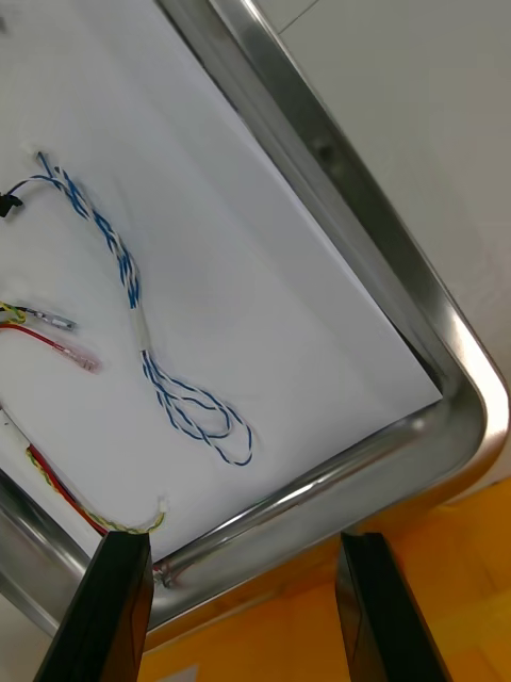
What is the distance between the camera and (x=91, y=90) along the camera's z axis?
16.6 centimetres

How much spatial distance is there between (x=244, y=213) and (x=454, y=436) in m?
0.13

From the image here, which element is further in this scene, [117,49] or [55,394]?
[55,394]

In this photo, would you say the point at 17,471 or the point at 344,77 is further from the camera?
the point at 17,471

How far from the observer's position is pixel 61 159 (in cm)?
17.5

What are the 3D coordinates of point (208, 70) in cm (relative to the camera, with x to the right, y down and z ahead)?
(-1.5, -10.3, 15.9)

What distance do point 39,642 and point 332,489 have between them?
0.23 m

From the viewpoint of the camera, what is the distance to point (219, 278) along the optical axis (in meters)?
0.18

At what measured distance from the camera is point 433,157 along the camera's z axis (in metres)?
0.16

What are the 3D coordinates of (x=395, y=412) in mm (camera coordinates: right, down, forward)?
(69, 33, 194)

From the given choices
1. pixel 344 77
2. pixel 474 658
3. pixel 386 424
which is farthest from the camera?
pixel 474 658

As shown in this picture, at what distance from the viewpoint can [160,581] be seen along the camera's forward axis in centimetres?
23.4

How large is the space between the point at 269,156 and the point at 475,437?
138mm

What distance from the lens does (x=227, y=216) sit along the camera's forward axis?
0.576ft

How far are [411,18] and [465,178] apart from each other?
6.1 centimetres

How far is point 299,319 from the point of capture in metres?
0.18

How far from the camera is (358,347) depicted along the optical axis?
18.7 centimetres

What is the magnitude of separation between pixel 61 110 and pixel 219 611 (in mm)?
243

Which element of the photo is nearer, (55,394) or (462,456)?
(462,456)

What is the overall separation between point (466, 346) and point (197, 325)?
11.0 centimetres

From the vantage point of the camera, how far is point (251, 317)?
0.615 feet

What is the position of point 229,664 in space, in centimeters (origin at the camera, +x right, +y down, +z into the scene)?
(-0.8, 16.1, 20.6)

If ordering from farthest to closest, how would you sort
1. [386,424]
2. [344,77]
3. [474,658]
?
[474,658] → [386,424] → [344,77]
